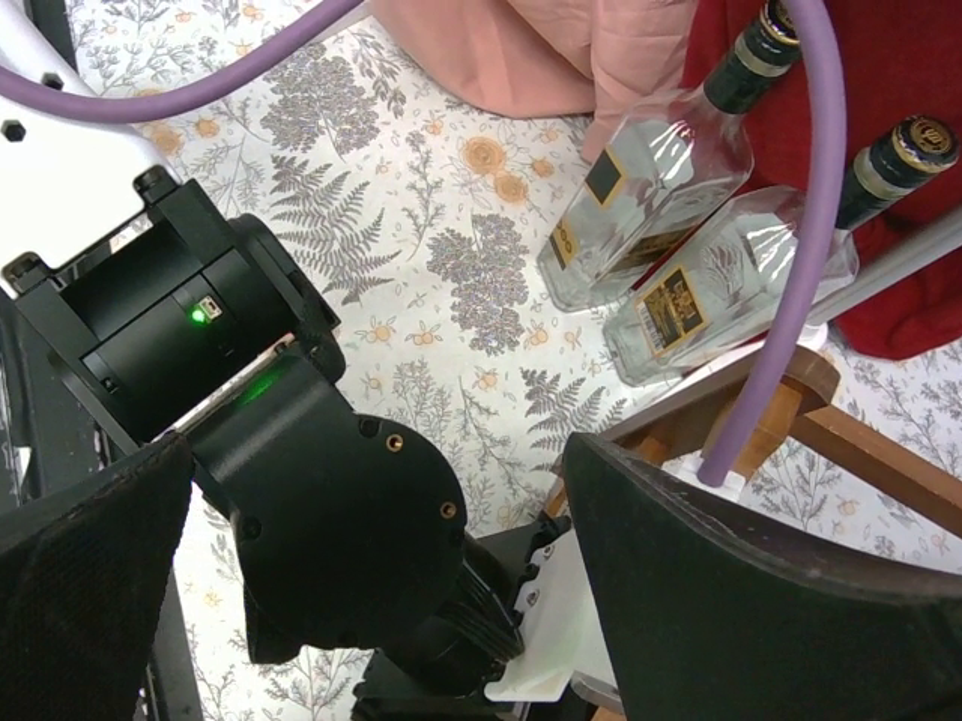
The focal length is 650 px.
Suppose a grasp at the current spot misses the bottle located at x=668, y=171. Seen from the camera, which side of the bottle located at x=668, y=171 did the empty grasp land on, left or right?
Left
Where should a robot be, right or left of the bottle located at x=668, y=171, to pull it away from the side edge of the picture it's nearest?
Left
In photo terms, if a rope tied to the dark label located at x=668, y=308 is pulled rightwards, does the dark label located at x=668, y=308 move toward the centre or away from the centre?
Away from the centre
